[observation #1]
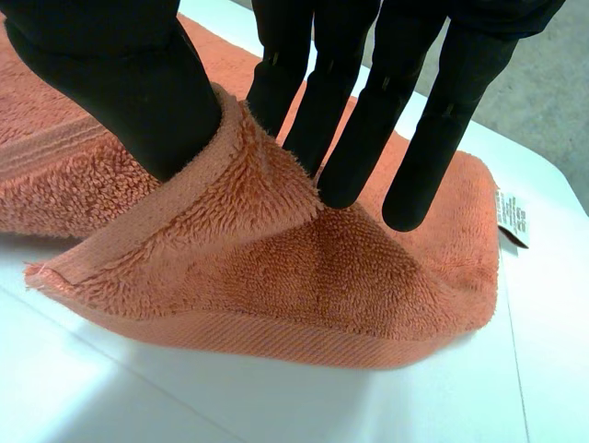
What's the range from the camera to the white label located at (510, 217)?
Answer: About 30 centimetres.
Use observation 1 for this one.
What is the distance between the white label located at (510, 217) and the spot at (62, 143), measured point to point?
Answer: About 31 centimetres.
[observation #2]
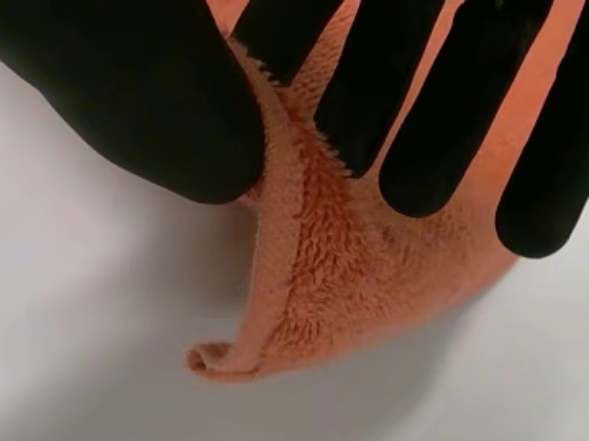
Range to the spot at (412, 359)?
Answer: About 21 centimetres.
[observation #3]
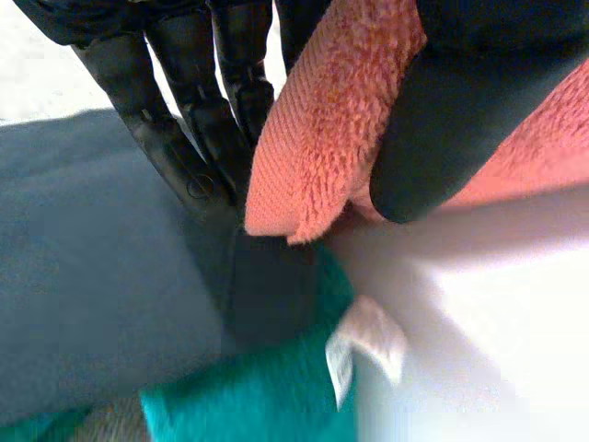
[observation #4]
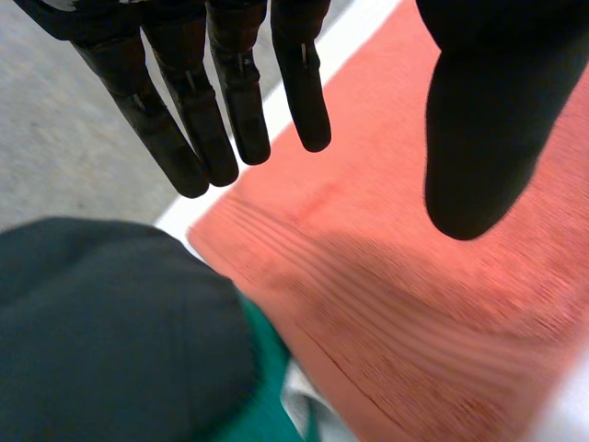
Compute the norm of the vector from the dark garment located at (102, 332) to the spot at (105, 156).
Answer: About 45 centimetres.
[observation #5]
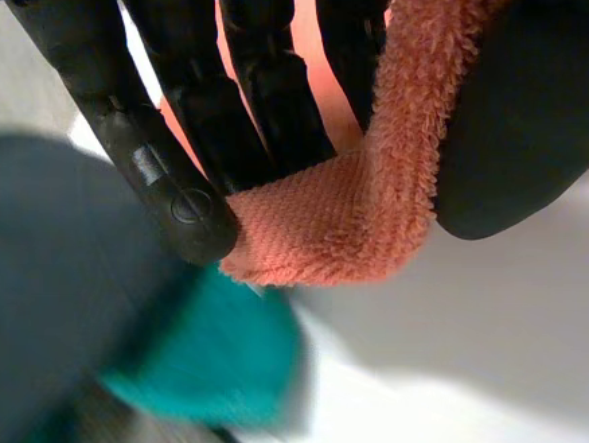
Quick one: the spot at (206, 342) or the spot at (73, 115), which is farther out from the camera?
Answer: The spot at (73, 115).
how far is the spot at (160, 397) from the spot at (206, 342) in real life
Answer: About 3 centimetres.
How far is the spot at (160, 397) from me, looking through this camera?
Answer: About 20 centimetres.
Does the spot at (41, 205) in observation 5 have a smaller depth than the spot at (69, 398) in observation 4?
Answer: Nope.
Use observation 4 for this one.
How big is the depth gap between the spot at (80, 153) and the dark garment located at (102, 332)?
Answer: About 35 centimetres.
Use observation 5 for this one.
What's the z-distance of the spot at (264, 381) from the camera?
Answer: About 19 centimetres.
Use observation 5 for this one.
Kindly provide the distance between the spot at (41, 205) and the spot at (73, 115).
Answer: About 46 centimetres.
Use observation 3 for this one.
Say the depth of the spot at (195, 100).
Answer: About 13 centimetres.
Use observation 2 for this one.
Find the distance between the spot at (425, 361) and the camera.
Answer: About 21 centimetres.
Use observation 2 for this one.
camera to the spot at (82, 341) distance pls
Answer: About 18 centimetres.
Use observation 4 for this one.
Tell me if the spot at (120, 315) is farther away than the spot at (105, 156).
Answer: Nope.
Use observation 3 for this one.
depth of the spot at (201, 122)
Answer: About 13 centimetres.
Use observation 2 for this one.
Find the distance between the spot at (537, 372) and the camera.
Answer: About 22 centimetres.
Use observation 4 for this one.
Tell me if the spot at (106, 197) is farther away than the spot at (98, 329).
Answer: Yep.
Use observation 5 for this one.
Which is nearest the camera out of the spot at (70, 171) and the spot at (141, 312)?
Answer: The spot at (141, 312).
